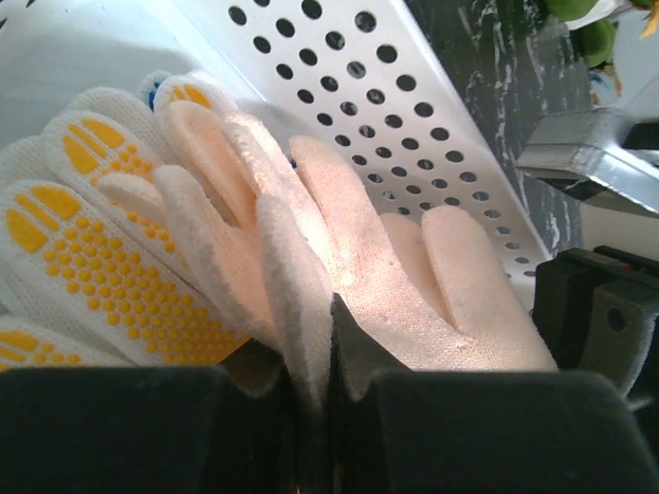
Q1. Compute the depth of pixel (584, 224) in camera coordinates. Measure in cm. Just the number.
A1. 18.5

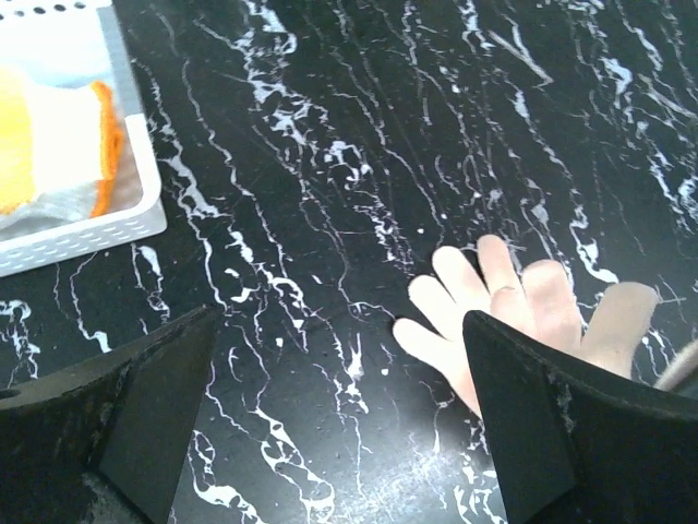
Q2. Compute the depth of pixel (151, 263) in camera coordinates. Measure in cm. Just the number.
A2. 33.9

